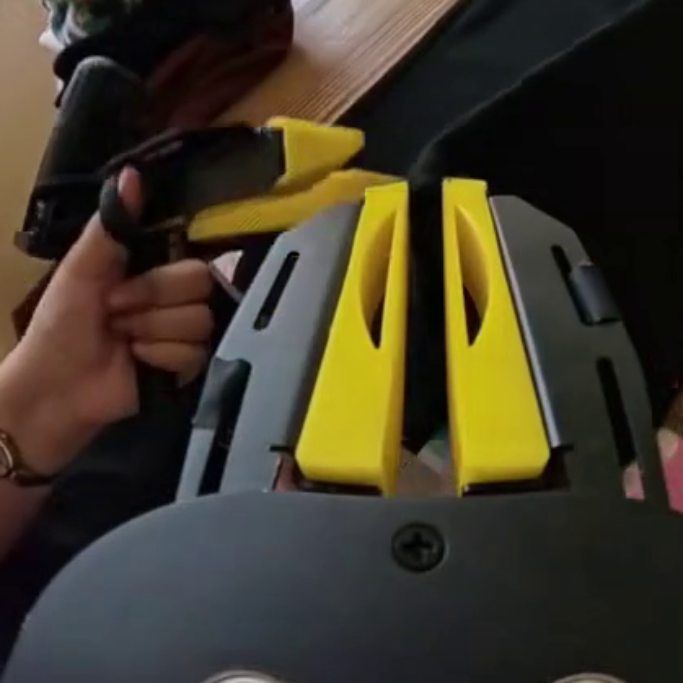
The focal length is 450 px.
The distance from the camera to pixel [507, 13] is 406mm.
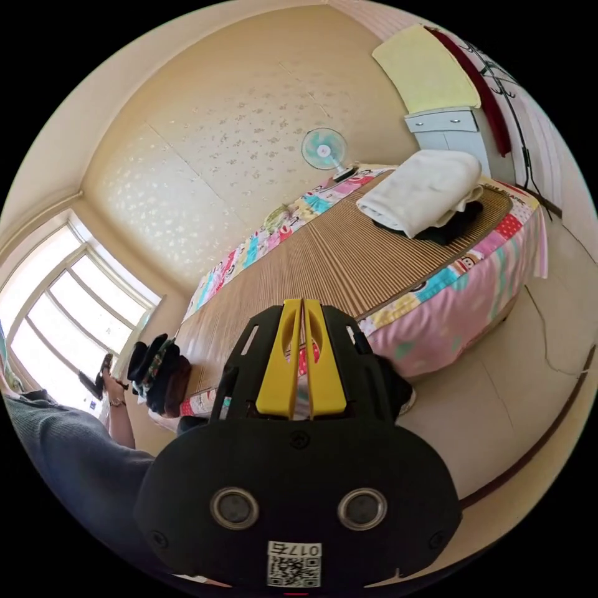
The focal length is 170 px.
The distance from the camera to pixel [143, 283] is 1762mm.
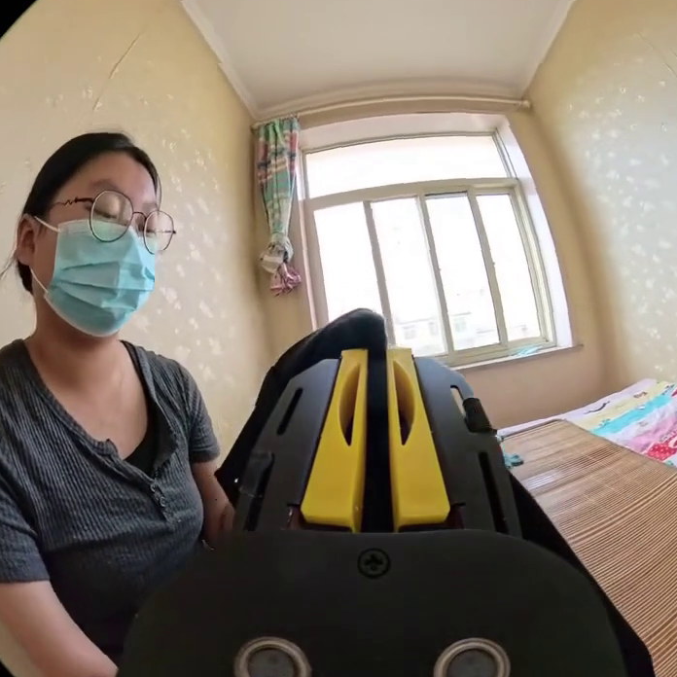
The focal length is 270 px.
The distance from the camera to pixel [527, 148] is 1656mm.
